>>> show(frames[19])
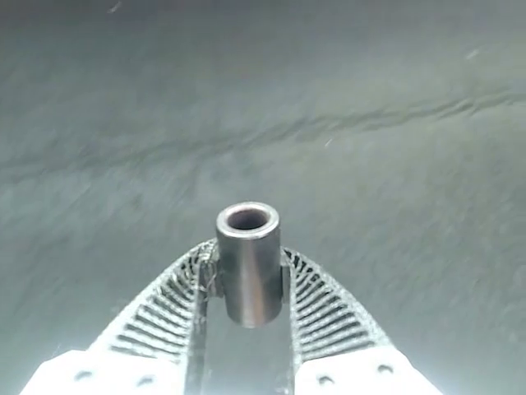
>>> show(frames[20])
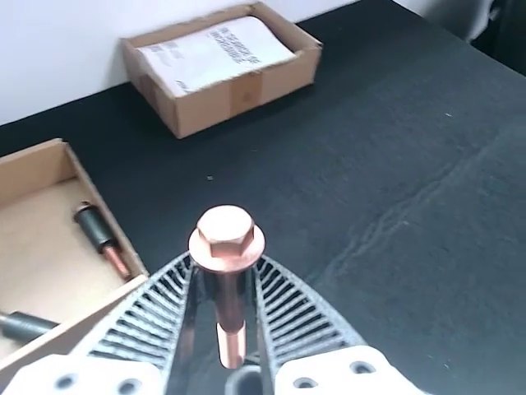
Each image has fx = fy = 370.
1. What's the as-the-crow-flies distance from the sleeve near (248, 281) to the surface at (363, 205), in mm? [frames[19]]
161 millimetres.
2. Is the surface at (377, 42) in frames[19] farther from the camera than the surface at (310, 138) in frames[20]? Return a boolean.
False
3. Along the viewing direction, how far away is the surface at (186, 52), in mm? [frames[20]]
423 millimetres.
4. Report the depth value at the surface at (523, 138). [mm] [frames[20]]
440 millimetres.
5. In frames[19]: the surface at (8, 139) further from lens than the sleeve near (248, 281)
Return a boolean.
True
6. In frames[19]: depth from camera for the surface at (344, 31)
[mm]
338 millimetres.
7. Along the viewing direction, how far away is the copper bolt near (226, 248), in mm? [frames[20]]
107 millimetres.
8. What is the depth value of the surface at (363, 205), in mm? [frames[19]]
258 millimetres.
